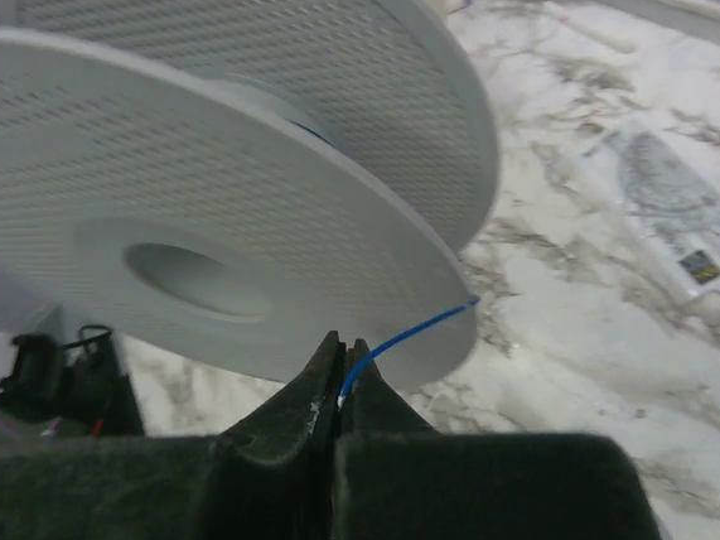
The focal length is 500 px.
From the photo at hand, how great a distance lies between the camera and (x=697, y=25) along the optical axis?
0.46 meters

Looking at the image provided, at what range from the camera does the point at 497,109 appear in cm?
53.2

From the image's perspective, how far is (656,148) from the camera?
0.42 meters

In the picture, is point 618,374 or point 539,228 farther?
point 539,228

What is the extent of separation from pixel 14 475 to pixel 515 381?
0.41 m

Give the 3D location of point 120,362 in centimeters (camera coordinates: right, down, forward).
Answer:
(-32.7, 12.7, 67.4)

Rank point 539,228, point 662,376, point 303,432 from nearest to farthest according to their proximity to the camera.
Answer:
point 303,432 → point 662,376 → point 539,228

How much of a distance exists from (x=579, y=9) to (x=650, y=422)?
1.432 feet

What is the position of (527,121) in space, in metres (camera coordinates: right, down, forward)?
(0.172, -0.152, 0.506)

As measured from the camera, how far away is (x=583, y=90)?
488mm

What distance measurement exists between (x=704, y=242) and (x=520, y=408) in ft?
0.62

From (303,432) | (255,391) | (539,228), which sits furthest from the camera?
(255,391)

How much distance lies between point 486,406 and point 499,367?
0.04 m

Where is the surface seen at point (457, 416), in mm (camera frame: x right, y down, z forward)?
(82, 125, 413)

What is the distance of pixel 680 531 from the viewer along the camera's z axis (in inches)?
12.14

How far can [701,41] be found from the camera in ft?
1.47

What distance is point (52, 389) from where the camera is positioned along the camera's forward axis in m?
0.56

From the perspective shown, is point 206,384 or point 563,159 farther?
point 206,384

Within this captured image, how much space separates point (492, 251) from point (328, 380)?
383 mm

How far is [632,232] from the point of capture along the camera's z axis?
0.40 metres

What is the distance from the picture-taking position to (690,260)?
1.218 ft

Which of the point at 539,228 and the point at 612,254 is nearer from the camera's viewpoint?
the point at 612,254

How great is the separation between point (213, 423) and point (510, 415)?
0.33 meters
